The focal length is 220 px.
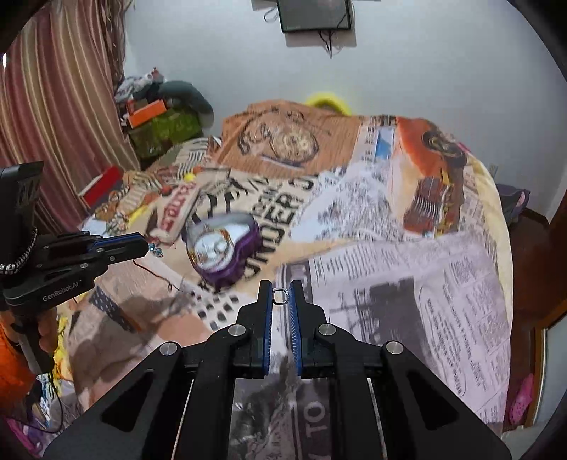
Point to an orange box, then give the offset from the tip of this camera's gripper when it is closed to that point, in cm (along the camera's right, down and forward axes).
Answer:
(147,110), offset (-88.7, -88.4, 100.7)

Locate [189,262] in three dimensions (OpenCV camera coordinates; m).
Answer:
(-0.126, 0.040, 0.296)

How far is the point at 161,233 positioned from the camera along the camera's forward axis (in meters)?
0.331

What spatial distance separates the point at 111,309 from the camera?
9.22 inches

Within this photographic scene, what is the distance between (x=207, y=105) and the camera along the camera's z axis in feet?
4.663

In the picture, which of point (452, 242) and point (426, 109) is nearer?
point (452, 242)

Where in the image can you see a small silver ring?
[279, 297]

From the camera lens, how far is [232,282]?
0.254 m

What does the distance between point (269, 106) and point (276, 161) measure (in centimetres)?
23.3

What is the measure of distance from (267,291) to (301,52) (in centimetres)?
141.9

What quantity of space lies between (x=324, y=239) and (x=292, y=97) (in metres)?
1.316

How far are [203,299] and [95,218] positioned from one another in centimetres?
84.2

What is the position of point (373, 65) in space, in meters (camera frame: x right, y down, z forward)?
(0.547, -0.955, 0.870)

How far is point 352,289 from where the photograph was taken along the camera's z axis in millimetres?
202

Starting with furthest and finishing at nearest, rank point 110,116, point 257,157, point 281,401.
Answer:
point 110,116 → point 257,157 → point 281,401

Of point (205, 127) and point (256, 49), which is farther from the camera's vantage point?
point (205, 127)

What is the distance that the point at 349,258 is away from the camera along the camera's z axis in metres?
0.219

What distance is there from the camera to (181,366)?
0.061 metres

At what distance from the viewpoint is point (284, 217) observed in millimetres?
316
